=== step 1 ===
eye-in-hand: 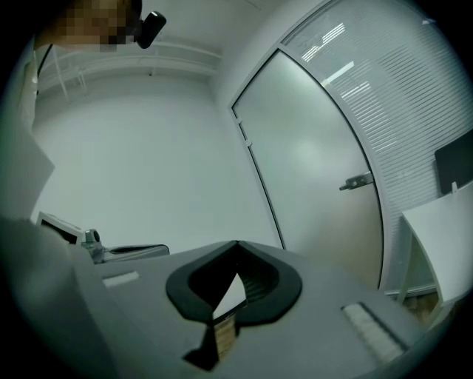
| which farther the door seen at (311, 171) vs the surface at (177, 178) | The surface at (177, 178) |
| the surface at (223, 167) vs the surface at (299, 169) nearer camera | The surface at (299, 169) |
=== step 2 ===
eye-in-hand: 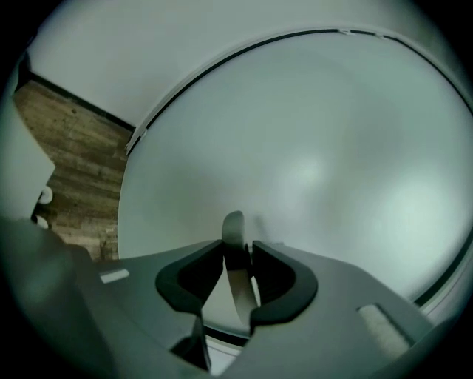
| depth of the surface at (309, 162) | 14.2 centimeters |
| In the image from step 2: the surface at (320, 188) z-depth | 13.1 centimeters |
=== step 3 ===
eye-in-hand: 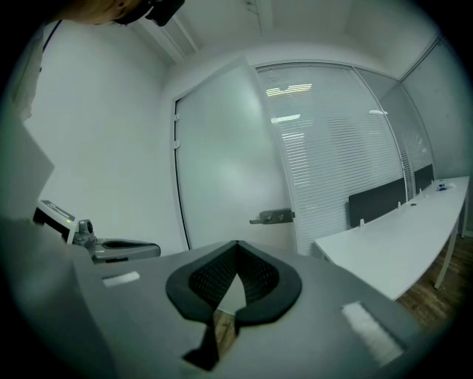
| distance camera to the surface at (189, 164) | 88.4 centimeters |
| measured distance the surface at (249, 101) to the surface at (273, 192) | 75.3 centimeters |
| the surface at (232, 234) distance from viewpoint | 76.9 centimeters |
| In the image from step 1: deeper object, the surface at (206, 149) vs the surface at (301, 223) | The surface at (206, 149) |
